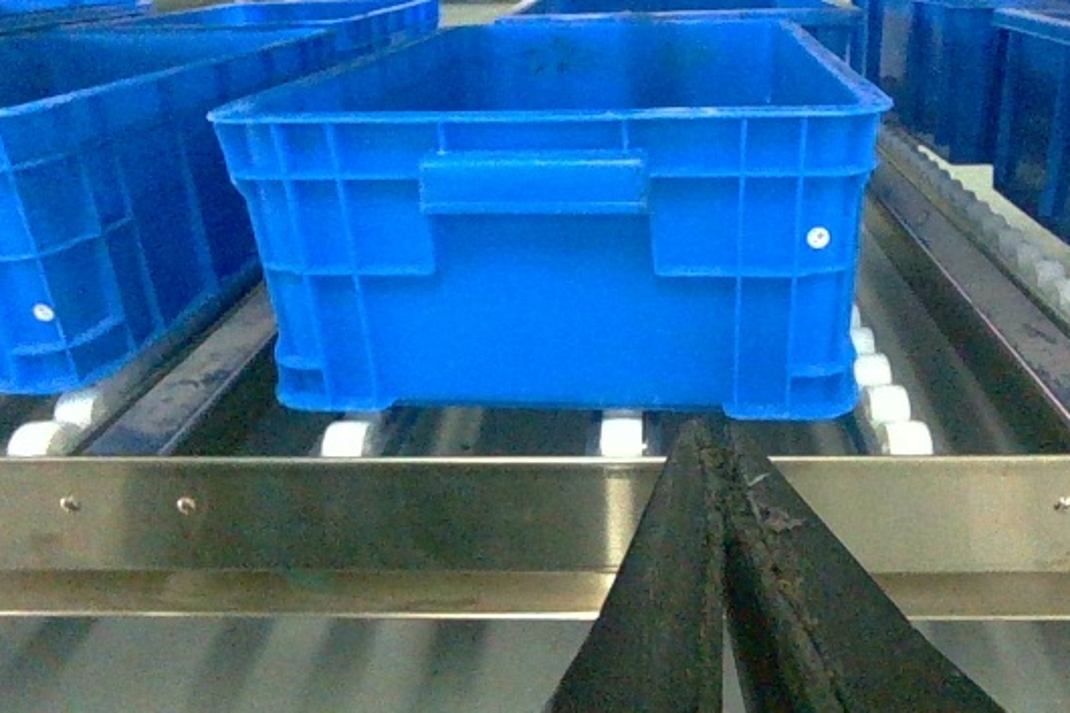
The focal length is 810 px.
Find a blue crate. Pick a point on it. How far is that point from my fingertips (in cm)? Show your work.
Where the fingertips would meet: at (693, 458), depth ≈ 10.1 cm
Blue crate: at (584, 217), depth ≈ 37.5 cm
Forward = object depth - fingertip depth = 37.5 - 10.1 = 27.4 cm
Right of the fingertips ≈ -2.6 cm
Down from the fingertips ≈ -5.0 cm
Total distance = √(forward² + right² + down²) = √(27.4² + (-2.6)² + (-5.0)²) = 28.0 cm
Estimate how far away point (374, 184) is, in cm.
37.7
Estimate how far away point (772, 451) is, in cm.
43.0
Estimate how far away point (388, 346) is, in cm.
41.6
